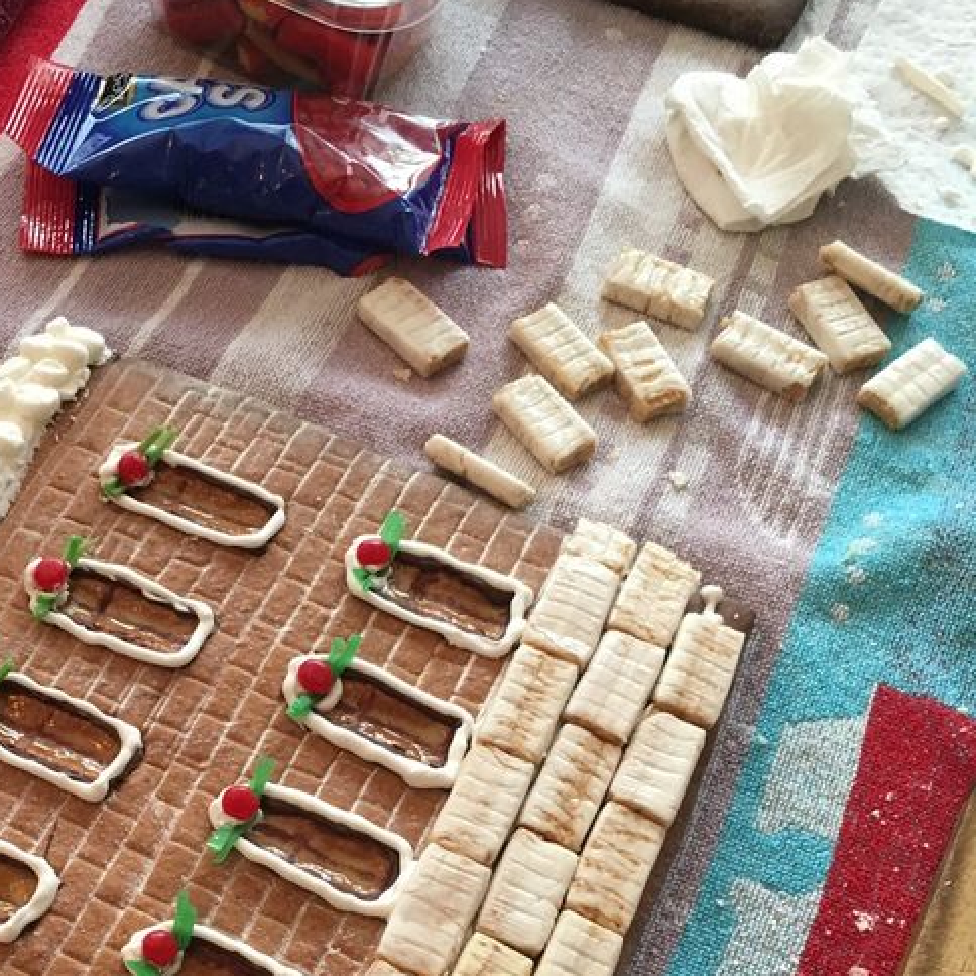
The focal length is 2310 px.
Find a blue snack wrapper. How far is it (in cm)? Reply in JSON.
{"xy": [251, 174], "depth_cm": 57.9}
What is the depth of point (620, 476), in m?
0.556
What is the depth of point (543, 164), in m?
0.614
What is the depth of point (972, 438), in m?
0.568
